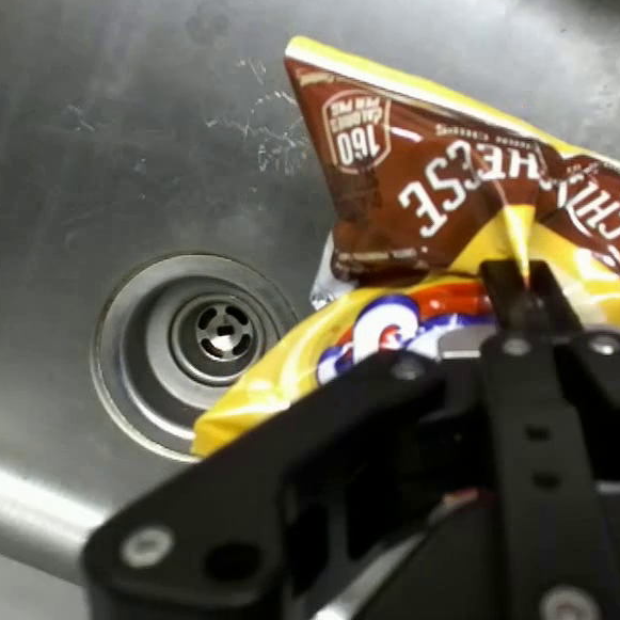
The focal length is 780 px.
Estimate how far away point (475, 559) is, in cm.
8.6
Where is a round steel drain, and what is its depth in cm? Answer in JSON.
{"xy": [200, 314], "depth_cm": 43.3}
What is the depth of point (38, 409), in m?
0.43
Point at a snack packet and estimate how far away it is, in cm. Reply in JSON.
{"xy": [465, 189], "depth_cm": 18.0}
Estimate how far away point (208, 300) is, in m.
0.43
